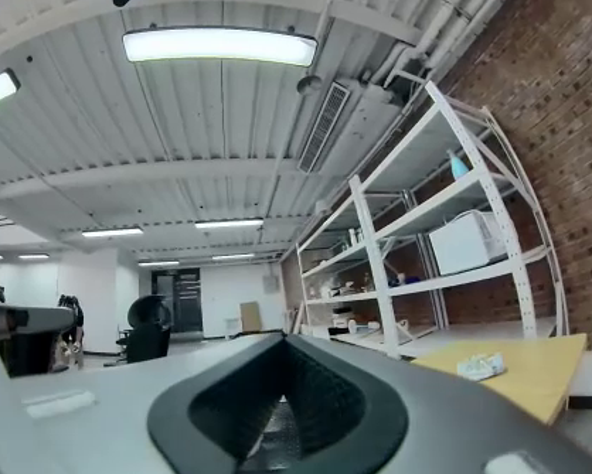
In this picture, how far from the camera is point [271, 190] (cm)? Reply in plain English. Seen from the camera, point [271, 190] lies at a depth of 326.9 centimeters.
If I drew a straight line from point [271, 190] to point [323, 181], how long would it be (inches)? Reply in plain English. The Euclidean distance from point [271, 190] to point [323, 181] measures 34.4 inches.
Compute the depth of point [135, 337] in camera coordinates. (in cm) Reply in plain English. Looking through the camera, point [135, 337] is about 73.4 centimeters away.
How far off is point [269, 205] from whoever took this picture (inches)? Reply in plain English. From where the picture was taken, point [269, 205] is about 155.3 inches away.
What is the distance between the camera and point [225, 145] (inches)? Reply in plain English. The distance between the lens and point [225, 145] is 89.7 inches.
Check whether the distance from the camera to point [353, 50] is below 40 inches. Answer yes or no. no
